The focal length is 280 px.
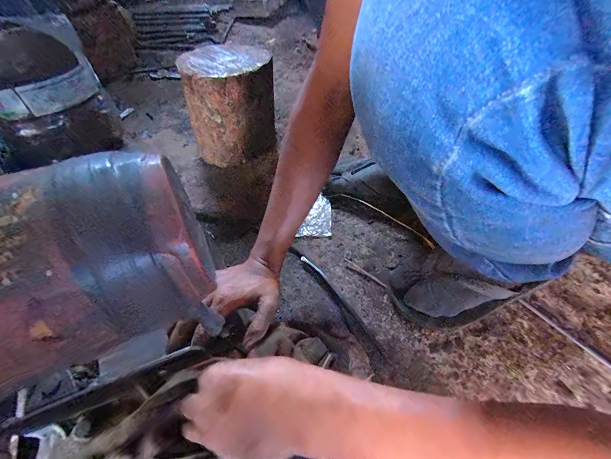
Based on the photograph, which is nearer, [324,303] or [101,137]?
[324,303]

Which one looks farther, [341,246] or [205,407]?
[341,246]

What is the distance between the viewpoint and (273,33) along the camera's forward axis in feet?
4.037

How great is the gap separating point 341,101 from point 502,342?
39.6cm

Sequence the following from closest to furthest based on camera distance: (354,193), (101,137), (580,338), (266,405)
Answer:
(266,405)
(580,338)
(354,193)
(101,137)

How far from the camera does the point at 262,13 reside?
1.293 metres

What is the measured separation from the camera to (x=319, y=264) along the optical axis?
485 millimetres

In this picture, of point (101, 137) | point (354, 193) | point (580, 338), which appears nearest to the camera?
point (580, 338)

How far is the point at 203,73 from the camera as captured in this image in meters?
0.526

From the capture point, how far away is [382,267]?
469 millimetres

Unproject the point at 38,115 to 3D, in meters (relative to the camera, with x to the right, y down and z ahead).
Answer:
(-0.557, -0.237, 0.584)

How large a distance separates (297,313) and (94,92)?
0.683 meters

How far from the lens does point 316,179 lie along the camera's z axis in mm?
387

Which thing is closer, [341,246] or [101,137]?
[341,246]

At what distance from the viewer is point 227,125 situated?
0.585 m

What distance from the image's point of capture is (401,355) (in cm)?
38.8

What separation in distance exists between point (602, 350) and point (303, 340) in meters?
0.409

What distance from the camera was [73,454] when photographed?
0.886ft

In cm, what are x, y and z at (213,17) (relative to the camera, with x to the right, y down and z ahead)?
(-42.7, -98.6, 130.0)

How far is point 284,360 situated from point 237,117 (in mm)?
498

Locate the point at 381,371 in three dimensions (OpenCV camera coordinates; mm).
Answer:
(102, 190, 374)

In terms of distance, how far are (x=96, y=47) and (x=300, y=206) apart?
1.081 meters

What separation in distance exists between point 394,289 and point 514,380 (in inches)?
7.18
